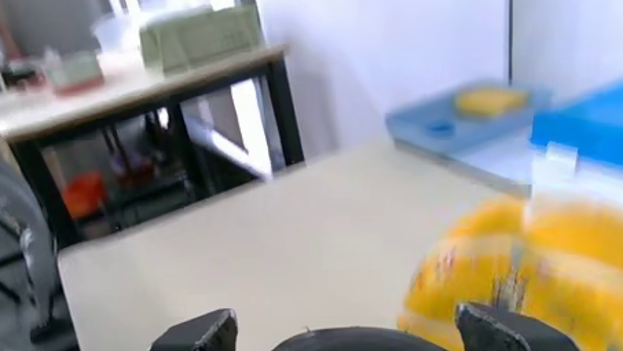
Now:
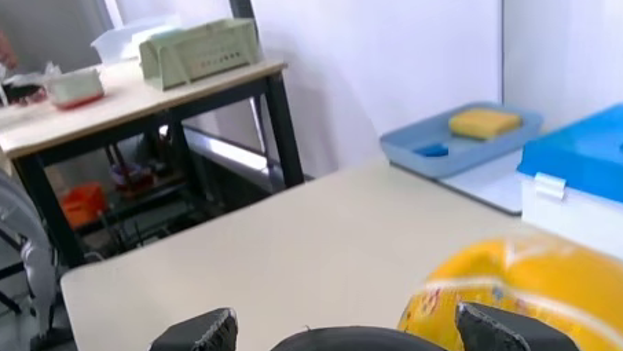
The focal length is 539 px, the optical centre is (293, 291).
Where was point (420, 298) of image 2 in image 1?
[433, 263]
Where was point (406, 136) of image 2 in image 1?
[411, 113]
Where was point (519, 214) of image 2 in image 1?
[529, 186]
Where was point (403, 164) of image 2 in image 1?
[408, 141]
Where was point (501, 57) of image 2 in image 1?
[508, 33]
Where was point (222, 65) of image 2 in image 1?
[222, 48]
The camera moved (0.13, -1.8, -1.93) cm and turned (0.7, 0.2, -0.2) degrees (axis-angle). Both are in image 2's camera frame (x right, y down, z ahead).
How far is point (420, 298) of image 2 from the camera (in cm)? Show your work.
Same point in image 1: (433, 263)
Lens distortion: small
Corrected for the turn = (433, 263) rotated by (-0.7, -0.2, 0.2) degrees = (431, 270)
Disparity in y = 270 - 298 = -28 px
Pixels from centre = 270 - 291 = -21 px
Depth = (focal length × move down - pixels from centre × move ahead) / disparity = (539 × (-1.8) - (-21) × (-1.93)) / (-28) = (-970.2 - 40.53) / (-28) = -1010.73 / (-28) = 36.1 cm
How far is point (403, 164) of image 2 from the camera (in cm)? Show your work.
Same point in image 1: (408, 141)
Lens distortion: small
Corrected for the turn = (408, 141) rotated by (-0.7, -0.2, 0.2) degrees = (406, 149)
Disparity in y = 149 - 164 = -15 px
Pixels from centre = 149 - 291 = -142 px
Depth = (focal length × move down - pixels from centre × move ahead) / disparity = (539 × (-1.8) - (-142) × (-1.93)) / (-15) = (-970.2 - 274.06) / (-15) = -1244.26 / (-15) = 83.0 cm
